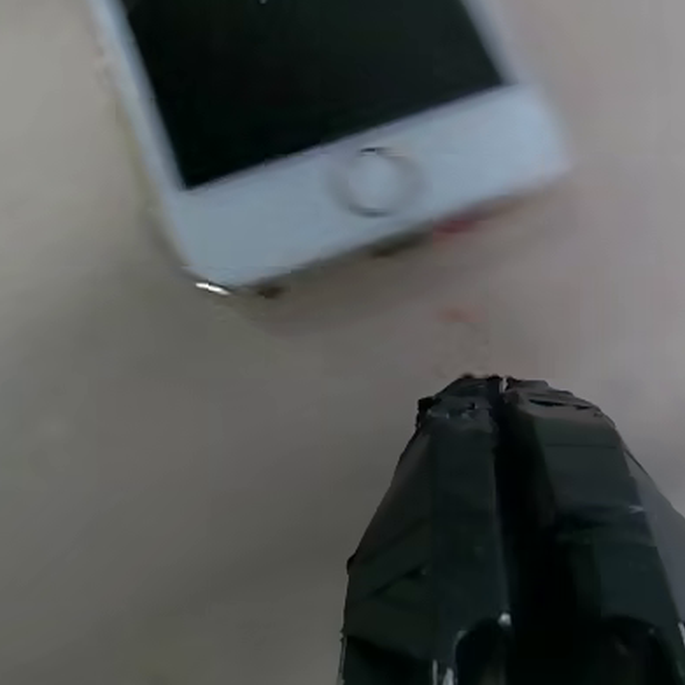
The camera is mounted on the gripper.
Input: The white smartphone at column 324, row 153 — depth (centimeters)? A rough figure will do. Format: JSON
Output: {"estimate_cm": 11}
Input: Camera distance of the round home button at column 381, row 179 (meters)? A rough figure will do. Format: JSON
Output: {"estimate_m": 0.11}
